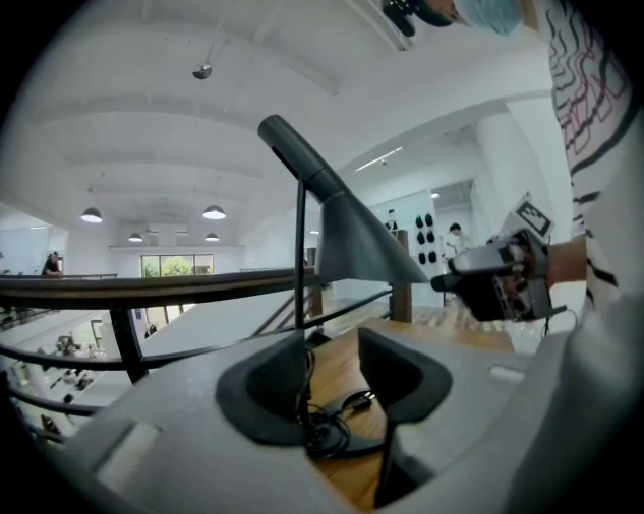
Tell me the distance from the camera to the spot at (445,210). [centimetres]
485
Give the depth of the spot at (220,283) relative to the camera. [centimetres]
39
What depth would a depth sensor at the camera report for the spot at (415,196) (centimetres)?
292
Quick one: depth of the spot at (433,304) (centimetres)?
272
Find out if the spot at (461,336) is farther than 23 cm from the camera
Yep.
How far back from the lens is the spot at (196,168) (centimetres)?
296
